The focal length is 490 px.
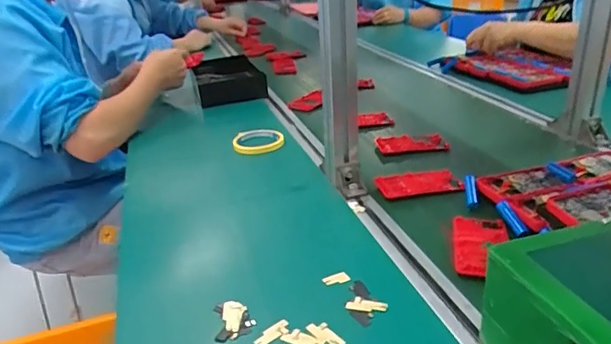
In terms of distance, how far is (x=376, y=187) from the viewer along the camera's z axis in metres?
0.72

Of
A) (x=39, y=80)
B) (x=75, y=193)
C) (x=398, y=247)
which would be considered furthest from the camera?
(x=75, y=193)

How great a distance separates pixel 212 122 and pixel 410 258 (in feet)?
2.33

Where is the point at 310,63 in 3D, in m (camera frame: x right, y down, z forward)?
(0.015, -0.309, 1.405)

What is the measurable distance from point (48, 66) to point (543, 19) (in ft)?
3.79

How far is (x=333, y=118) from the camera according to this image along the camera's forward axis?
688mm

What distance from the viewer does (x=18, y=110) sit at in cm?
85.3

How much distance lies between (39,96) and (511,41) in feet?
3.48

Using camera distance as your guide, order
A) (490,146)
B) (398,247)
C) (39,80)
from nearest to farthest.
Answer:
(398,247) < (39,80) < (490,146)

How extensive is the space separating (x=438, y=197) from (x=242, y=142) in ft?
1.19

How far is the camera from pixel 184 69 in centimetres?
111.2

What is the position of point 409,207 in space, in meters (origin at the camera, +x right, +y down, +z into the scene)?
(0.142, 0.048, 0.667)

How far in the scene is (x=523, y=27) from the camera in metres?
1.21

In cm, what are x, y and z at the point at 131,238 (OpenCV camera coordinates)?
(-40.9, 15.6, 116.2)

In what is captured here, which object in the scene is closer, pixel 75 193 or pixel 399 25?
pixel 75 193

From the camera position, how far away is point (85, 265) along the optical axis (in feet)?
3.49

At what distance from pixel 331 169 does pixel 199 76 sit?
65.0cm

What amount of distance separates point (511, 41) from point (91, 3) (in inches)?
46.25

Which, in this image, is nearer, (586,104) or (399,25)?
(586,104)

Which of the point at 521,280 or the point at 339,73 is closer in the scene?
the point at 521,280

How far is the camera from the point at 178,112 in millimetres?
1125

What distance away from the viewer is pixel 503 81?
1127 millimetres

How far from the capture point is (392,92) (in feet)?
3.94
